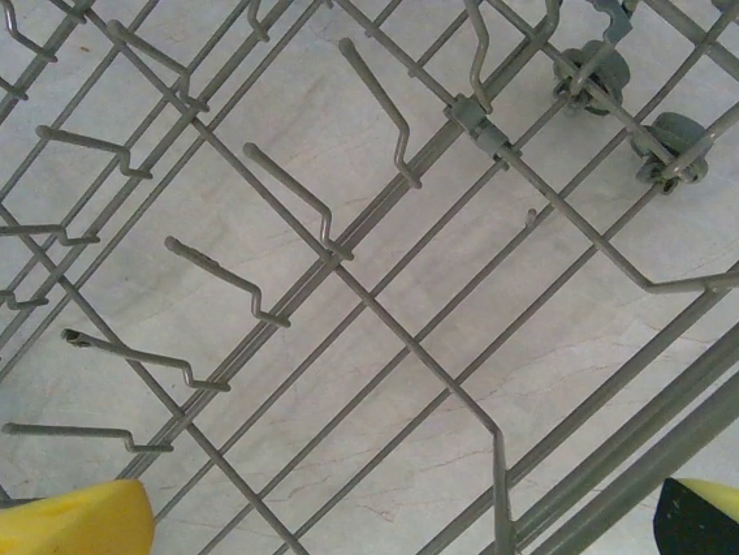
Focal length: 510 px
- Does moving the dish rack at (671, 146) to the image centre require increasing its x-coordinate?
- No
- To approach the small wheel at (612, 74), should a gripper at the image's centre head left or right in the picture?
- Right
